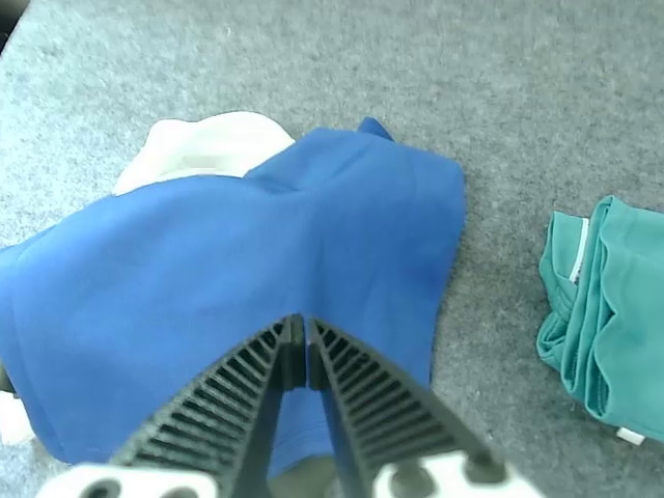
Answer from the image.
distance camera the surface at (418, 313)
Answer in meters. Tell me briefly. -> The z-distance from the camera to the surface at (418, 313) is 0.293m.
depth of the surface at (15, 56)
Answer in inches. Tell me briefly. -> The z-distance from the camera to the surface at (15, 56) is 16.6in.
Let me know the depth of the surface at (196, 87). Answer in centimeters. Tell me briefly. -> Relative to the camera, the surface at (196, 87) sits at a depth of 39.5cm.
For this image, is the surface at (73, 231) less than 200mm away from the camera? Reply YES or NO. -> NO
